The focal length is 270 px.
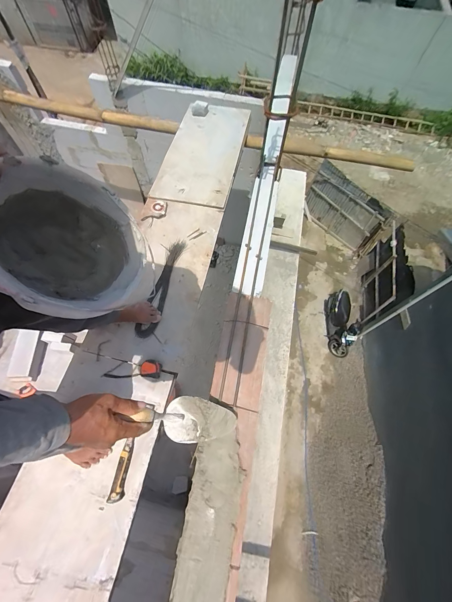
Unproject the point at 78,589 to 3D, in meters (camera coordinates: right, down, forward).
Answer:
(-0.399, 0.782, 0.727)

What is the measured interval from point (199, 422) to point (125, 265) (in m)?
0.330

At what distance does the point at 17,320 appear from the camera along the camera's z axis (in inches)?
20.08

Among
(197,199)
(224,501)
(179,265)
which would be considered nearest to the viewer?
(224,501)

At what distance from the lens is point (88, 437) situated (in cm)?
37.5

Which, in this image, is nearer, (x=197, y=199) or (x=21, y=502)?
(x=21, y=502)

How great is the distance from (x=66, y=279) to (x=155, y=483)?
245.3 cm

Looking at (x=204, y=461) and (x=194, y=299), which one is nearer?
(x=204, y=461)

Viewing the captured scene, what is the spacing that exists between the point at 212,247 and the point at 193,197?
32.6 cm

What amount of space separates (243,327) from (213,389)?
0.152 meters

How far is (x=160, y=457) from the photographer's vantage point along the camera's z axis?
7.979ft

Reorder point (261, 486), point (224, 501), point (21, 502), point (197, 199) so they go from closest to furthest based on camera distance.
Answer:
point (224, 501)
point (21, 502)
point (197, 199)
point (261, 486)

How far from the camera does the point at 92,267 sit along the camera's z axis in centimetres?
53.7

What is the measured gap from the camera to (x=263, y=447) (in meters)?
2.486

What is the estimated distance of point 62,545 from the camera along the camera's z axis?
0.762 m

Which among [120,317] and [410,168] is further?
[410,168]

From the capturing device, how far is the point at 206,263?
1.180 m

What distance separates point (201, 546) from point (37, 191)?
666 millimetres

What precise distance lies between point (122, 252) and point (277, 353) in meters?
2.568

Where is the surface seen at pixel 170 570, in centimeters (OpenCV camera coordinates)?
(-27.5, 134.5, 133.6)

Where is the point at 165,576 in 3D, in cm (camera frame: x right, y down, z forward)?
(-28.8, 132.0, 128.6)

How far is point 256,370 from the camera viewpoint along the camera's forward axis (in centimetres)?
58.0

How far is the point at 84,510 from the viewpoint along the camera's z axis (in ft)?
2.618
